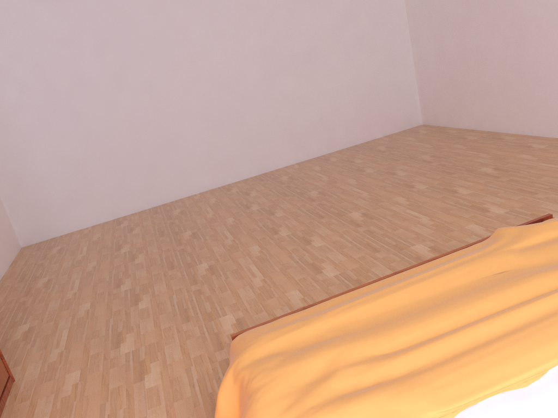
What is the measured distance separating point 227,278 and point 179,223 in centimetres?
151

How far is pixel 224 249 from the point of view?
3410mm

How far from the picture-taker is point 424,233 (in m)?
2.87

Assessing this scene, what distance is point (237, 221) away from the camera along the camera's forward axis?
3.94m

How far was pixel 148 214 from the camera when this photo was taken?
4.85 m

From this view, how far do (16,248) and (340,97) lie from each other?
3696mm

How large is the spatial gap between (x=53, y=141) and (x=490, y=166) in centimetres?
393

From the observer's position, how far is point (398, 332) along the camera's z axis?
1422mm

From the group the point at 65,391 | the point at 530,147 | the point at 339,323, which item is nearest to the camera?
the point at 339,323

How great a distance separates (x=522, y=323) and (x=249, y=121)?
164 inches

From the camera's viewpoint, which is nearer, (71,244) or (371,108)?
(71,244)

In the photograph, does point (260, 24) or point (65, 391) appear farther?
point (260, 24)

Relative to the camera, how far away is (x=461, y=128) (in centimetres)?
518

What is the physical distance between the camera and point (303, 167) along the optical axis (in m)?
5.17

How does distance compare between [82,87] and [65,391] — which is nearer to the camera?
[65,391]

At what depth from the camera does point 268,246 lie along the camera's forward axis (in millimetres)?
3264

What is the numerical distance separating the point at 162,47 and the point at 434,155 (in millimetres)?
2826

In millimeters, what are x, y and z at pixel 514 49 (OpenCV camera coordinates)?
(2040, -1383, 4192)

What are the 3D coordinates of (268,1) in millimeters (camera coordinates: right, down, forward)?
(-110, -2137, 4982)

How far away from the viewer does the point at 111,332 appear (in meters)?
2.61

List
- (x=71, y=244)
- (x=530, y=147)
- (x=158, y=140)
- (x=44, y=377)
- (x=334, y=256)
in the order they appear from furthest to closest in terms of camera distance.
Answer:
(x=158, y=140)
(x=71, y=244)
(x=530, y=147)
(x=334, y=256)
(x=44, y=377)

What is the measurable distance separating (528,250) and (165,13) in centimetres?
413

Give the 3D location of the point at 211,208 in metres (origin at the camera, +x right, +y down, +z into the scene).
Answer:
(-0.63, 0.00, 4.49)
